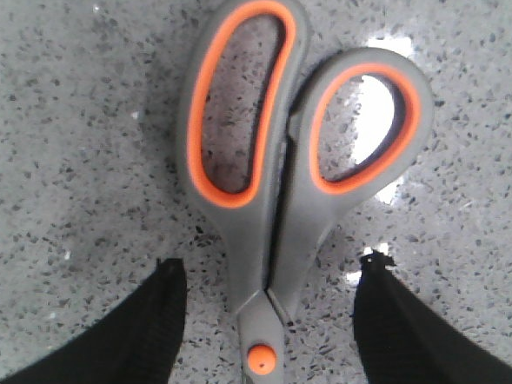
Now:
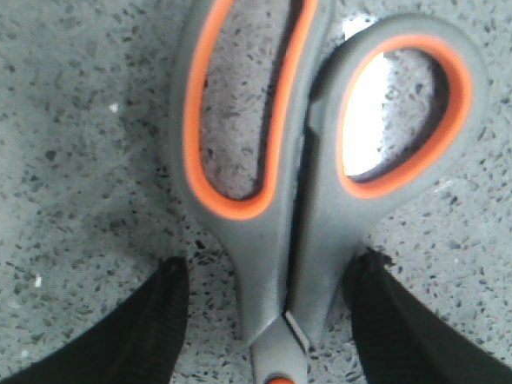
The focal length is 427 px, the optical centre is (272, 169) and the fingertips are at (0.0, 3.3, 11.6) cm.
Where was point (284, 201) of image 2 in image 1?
[267, 194]
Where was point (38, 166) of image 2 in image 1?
[73, 160]
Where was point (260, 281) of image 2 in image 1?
[246, 261]
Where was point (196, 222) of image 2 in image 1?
[196, 211]
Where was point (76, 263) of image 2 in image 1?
[98, 241]
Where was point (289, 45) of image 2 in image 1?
[274, 68]
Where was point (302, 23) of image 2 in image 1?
[284, 52]
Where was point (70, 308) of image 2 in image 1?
[92, 278]
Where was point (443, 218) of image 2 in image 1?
[403, 215]
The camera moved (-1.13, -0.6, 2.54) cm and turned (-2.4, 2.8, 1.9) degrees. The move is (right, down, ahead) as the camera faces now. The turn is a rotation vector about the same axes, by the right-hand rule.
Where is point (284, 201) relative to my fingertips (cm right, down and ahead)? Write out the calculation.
In image 1: (267, 194)
Lens distortion: small
Without the rotation = (267, 194) rotated by (2.4, -2.8, -1.9) degrees = (247, 177)
Parallax in x = 247 − 284 = -37 px
Pixels from centre = 247 − 272 = -25 px
Depth = (focal length × move right − pixels from centre × move ahead) / parallax = (427 × (-1.13) − (-25) × 2.54) / (-37) = (-482.51 − (-63.5)) / (-37) = -419.01 / (-37) = 11.3 cm
Right of the camera = (x − centre x) × depth / focal length = (284 − 272) × 11.3 / 427 = 0.3 cm
Down from the camera = (y − centre y) × depth / focal length = (201 − 169) × 11.3 / 427 = 0.8 cm
Offset = (right, down, depth) − fingertips = (0.3, 0.8, 11.3) − (0.0, 3.3, 11.6) = (0.3, -2.5, -0.3) cm
Between the fingers? no
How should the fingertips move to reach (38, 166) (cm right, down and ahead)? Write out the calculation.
In image 1: (73, 160)
Lens distortion: small
Without the rotation = (73, 160) rotated by (2.4, -2.8, -1.9) degrees = (46, 149)
Parallax in y = 149 − 166 = -17 px
Pixels from centre = 149 − 169 = -20 px
Depth = (focal length × move down − pixels from centre × move ahead) / parallax = (427 × (-0.6) − (-20) × 2.54) / (-17) = (-256.2 − (-50.8)) / (-17) = -205.4 / (-17) = 12.1 cm
Right of the camera = (x − centre x) × depth / focal length = (38 − 272) × 12.1 / 427 = -6.6 cm
Down from the camera = (y − centre y) × depth / focal length = (166 − 169) × 12.1 / 427 = -0.1 cm
Offset = (right, down, depth) − fingertips = (-6.6, -0.1, 12.1) − (0.0, 3.3, 11.6) = (-6.6, -3.4, 0.5) cm
Between the fingers? no
